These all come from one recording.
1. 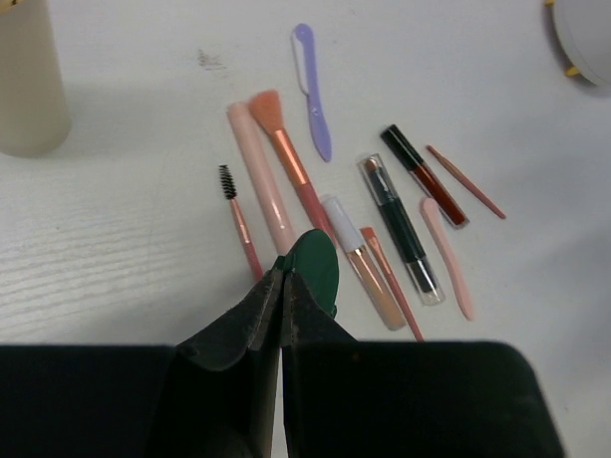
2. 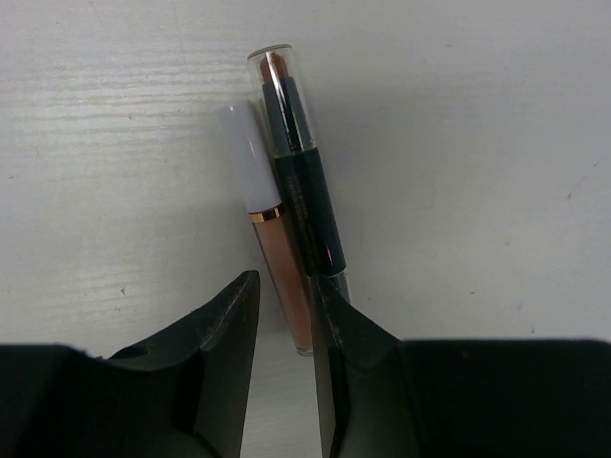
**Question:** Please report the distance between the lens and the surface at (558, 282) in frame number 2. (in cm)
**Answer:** 18.9 cm

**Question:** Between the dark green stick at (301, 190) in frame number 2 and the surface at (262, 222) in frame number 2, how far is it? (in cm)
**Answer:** 1.9 cm

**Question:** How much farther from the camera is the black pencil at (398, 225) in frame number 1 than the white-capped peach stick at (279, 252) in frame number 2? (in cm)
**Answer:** 13.7 cm

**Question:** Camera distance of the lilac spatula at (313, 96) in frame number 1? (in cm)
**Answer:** 28.4 cm

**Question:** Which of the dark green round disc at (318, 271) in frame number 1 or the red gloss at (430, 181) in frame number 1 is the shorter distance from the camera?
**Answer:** The dark green round disc

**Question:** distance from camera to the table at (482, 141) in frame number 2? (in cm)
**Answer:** 16.4 cm

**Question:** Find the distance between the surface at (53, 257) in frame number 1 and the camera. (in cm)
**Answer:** 19.4 cm

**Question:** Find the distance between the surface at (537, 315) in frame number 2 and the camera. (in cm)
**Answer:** 19.2 cm

